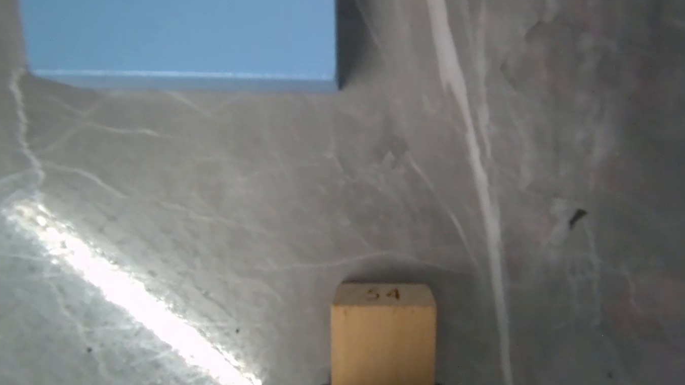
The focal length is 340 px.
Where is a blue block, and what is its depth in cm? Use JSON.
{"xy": [169, 0], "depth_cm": 6.7}
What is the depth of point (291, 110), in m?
0.09
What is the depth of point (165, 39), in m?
0.07
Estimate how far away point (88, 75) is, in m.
0.07
